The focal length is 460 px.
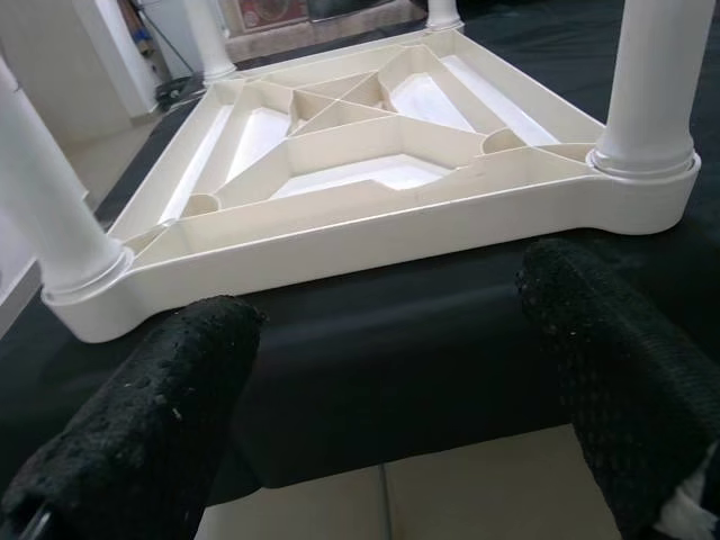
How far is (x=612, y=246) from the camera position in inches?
9.69

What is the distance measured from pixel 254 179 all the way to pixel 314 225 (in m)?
0.094

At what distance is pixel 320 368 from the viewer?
244mm

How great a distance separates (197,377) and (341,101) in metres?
0.418

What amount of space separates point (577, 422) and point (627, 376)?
18mm

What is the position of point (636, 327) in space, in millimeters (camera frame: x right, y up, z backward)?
(41, -9, -67)

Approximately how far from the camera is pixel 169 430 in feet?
0.211

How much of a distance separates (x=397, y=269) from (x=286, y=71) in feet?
1.526

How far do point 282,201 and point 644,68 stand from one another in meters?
0.208

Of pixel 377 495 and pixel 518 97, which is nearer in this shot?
pixel 518 97

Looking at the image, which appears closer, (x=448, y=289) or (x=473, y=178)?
(x=448, y=289)

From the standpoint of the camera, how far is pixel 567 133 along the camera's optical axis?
13.14 inches

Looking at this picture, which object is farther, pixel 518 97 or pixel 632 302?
pixel 518 97

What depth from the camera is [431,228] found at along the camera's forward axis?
26.0 centimetres

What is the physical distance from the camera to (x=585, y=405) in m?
0.076

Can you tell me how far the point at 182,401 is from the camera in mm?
68

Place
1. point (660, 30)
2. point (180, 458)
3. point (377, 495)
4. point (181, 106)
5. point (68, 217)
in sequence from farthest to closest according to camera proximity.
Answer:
point (377, 495) > point (181, 106) > point (68, 217) > point (660, 30) > point (180, 458)

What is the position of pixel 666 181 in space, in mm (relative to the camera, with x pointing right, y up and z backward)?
(155, 43, -226)

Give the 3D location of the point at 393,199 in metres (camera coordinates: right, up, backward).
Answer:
(0.023, 0.044, -0.297)

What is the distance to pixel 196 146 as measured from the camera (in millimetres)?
492

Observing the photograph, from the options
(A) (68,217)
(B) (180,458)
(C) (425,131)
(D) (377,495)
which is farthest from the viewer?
(D) (377,495)

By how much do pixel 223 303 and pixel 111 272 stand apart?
20.1 cm

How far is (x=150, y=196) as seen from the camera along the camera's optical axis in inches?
14.51
